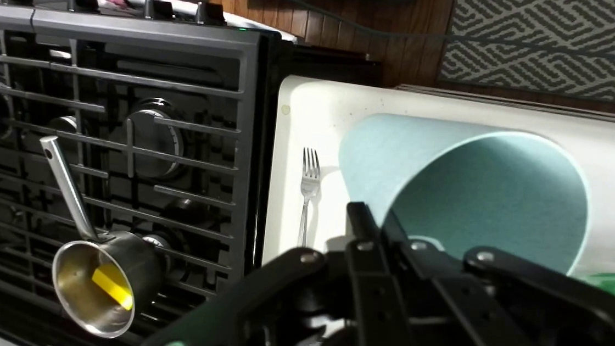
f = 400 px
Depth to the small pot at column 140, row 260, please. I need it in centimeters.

59.1 cm

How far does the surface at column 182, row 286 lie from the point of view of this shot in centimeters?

64.9 cm

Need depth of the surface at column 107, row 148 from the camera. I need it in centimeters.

64.5 cm

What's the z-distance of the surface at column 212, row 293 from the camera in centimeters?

62.9 cm

